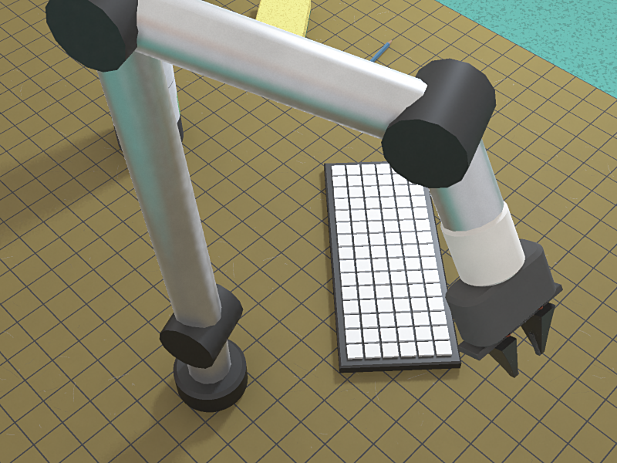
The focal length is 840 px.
Prompt: Not the pixel distance, the real one: how far is the keyboard at pixel 386,272 from point 223,382, in cm?
Response: My estimate is 23.3 cm.

Prompt: Tell me how far into the scene point 361,174 sits, measured from the camera. [cm]
Response: 106.2 cm.

Prompt: In the actual world, point 355,185 is how far from point 361,174, in cm?
Response: approx 2.2 cm

Prompt: I wonder if point 223,382 is further away from the camera than point 235,29. Write 1 for yes and 0 for no.
Response: 1

Prompt: Estimate the distance from the camera to point 217,265. [cm]
Response: Point 217,265 sits about 98.9 cm away.

Prompt: Can you tell how far point 411,160 is from the camera, in cm?
Response: Roughly 53.4 cm.

Prompt: distance camera the keyboard at pixel 386,272
[cm]
Response: Its depth is about 96.0 cm.

